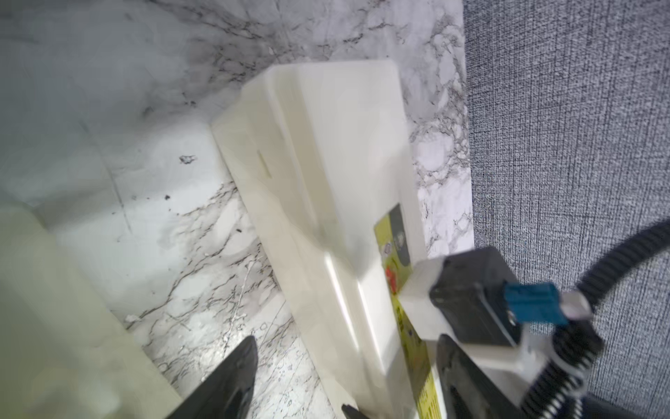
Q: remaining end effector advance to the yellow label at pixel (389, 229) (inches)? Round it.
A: It's 2 in.
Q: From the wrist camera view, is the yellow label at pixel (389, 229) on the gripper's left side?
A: No.
